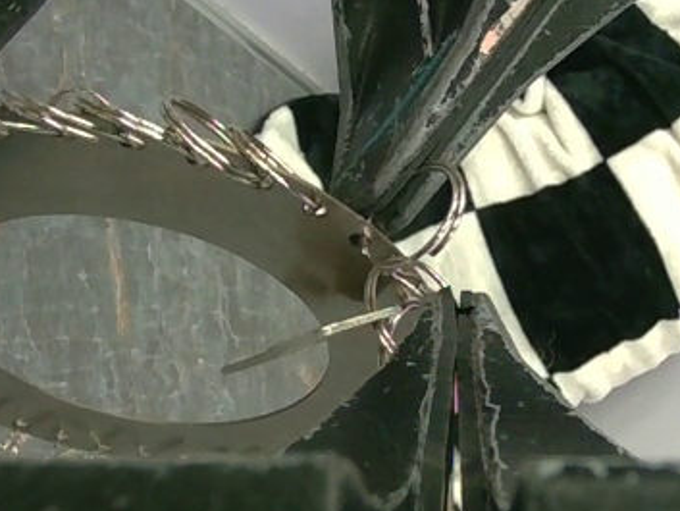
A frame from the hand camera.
Input: Check whether point x=56, y=330 lies at a greater depth than point x=247, y=286. Write 1 for yes and 0 for no.
Output: 0
Input: Say how far point x=247, y=286 is from point x=316, y=216. Answer in a sentence.
Output: The segment joining point x=247, y=286 and point x=316, y=216 has a length of 19.2 inches.
Input: Is point x=316, y=216 or is point x=582, y=338 the farther one from the camera? Answer in a sentence.
Output: Comparing point x=316, y=216 with point x=582, y=338, the object at greater depth is point x=582, y=338.
Input: Along the viewing direction, how far away is point x=505, y=128? Answer in a sentence.
Output: The camera is separated from point x=505, y=128 by 27.5 inches.
